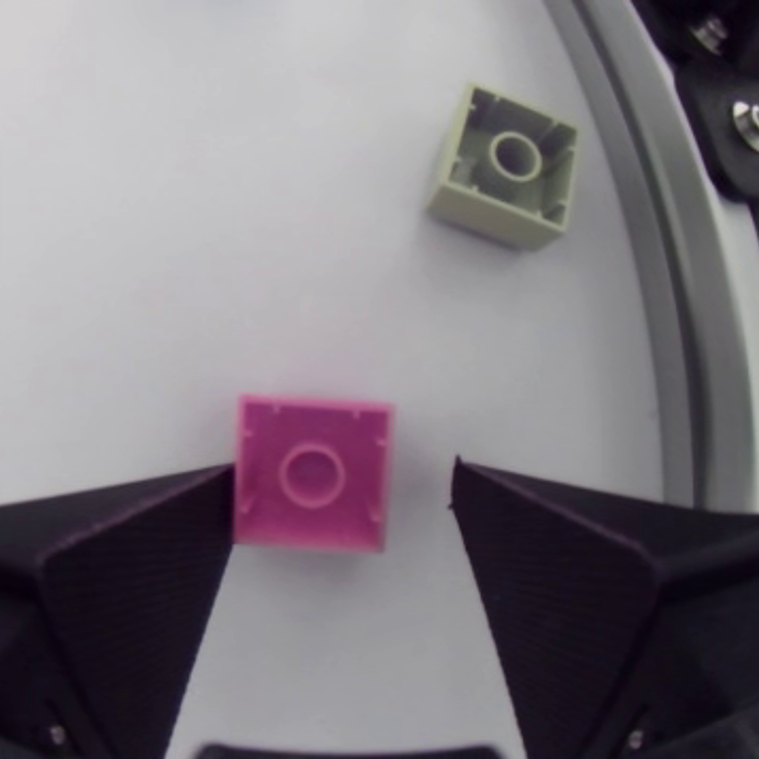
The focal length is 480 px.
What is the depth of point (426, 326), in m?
0.122
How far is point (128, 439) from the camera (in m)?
0.116
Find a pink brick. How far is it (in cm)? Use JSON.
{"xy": [313, 456], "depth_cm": 10.1}
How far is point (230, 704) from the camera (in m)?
0.111
